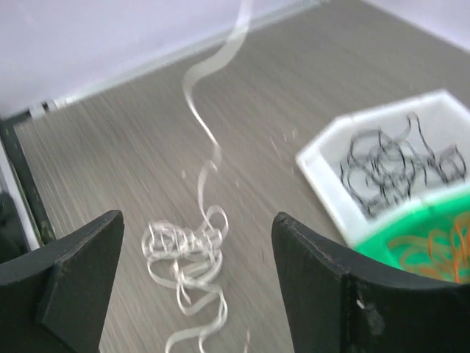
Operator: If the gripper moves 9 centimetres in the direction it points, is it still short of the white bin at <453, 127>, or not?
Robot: Yes.
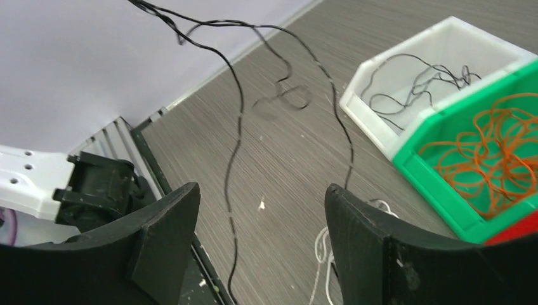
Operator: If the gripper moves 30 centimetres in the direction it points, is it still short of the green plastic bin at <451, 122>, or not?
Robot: No.
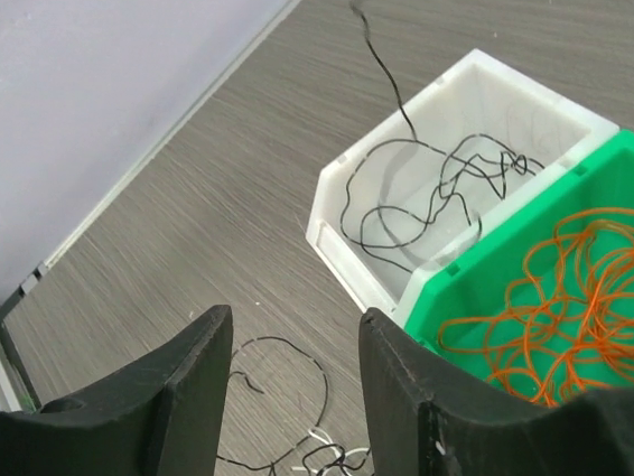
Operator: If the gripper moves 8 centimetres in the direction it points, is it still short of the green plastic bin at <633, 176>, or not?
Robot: Yes.
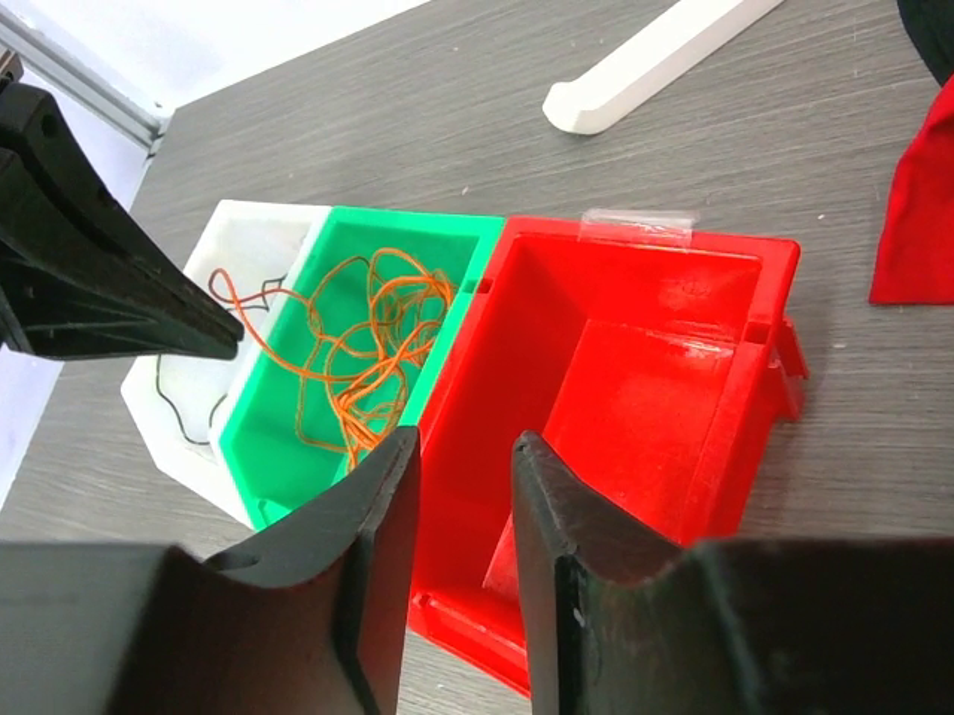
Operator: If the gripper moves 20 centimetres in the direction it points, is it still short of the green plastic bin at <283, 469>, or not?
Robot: No.
